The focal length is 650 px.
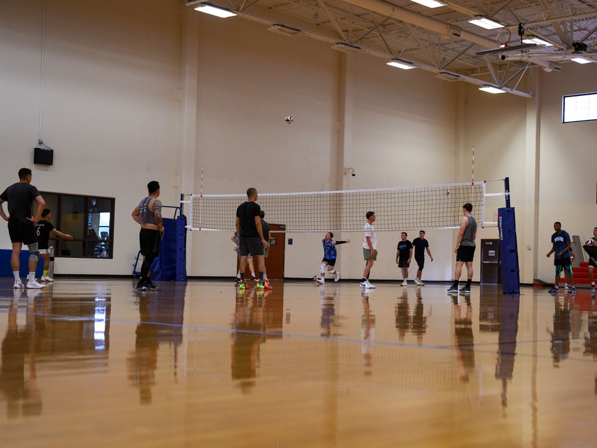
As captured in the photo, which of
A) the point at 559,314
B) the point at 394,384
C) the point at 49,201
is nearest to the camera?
the point at 394,384

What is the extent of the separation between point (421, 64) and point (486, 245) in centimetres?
795

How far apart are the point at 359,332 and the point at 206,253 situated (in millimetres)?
15688

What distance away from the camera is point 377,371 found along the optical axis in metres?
2.55

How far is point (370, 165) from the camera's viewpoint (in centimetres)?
2314

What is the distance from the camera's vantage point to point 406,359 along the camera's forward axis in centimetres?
291

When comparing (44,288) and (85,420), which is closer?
(85,420)

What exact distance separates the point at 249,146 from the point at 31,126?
6.44 meters

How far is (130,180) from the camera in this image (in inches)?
704

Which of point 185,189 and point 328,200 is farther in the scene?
point 328,200

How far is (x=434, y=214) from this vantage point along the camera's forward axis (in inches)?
915

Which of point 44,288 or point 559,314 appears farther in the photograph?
point 44,288

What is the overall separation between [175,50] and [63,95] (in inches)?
142

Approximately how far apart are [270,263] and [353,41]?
24.3ft

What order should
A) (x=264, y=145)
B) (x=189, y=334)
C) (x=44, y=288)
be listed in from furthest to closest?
(x=264, y=145), (x=44, y=288), (x=189, y=334)

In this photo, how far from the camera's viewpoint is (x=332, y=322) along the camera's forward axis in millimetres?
4733

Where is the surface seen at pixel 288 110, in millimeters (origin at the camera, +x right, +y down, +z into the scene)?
(-334, -3657, 21034)

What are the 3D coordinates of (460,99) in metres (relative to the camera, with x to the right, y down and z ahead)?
(6.50, -4.99, 26.07)

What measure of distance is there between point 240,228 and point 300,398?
27.7ft

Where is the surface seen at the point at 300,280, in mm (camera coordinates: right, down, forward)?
(50, 1810, 20766)

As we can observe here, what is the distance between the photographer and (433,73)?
2514 centimetres

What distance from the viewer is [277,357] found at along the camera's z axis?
2862mm

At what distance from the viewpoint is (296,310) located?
19.3ft
